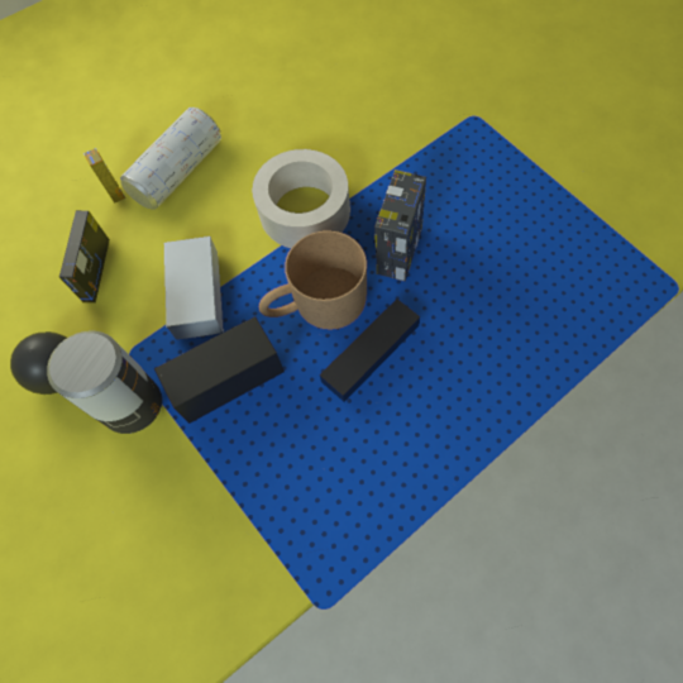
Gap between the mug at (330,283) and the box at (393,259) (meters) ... 0.018
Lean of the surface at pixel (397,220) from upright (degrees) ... 90
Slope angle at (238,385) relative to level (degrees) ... 90
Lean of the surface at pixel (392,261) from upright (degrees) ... 0
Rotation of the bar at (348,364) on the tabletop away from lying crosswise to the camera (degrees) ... 46
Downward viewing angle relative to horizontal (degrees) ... 65
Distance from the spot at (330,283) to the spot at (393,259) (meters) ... 0.084
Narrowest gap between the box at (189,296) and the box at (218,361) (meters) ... 0.030
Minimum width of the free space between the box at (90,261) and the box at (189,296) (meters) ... 0.081
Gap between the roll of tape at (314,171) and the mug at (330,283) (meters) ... 0.029
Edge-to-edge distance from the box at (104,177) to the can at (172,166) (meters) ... 0.005
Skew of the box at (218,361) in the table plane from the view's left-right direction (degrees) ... 30
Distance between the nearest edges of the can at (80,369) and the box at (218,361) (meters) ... 0.010
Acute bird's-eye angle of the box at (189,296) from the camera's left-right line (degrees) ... 82
